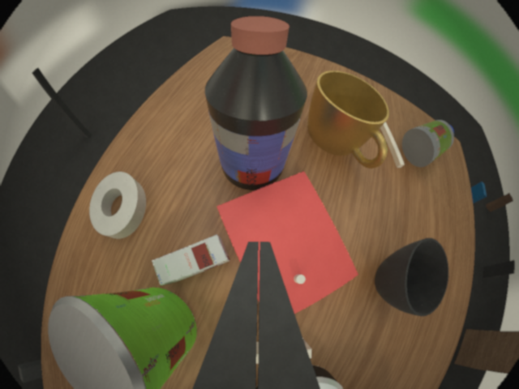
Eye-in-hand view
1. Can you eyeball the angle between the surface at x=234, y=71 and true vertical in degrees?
36 deg
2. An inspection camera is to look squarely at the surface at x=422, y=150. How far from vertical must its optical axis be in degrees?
90 deg
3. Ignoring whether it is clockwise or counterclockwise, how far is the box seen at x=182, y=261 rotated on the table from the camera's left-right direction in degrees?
25 deg
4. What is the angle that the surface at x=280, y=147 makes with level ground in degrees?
90 deg
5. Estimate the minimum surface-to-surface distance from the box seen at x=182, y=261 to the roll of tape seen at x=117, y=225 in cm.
4.7 centimetres
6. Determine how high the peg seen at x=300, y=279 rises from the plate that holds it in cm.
0.9 centimetres
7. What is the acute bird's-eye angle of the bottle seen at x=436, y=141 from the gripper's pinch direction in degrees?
25 deg
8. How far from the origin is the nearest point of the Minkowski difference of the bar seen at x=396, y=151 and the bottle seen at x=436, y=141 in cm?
1.5 centimetres
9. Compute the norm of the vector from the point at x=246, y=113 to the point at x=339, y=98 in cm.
18.3 centimetres
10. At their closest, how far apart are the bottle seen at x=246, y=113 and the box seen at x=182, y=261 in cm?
5.4 centimetres
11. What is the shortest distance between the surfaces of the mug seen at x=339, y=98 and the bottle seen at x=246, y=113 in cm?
3.9 centimetres
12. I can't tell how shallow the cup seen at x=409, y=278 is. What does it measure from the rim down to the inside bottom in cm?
5.8 centimetres
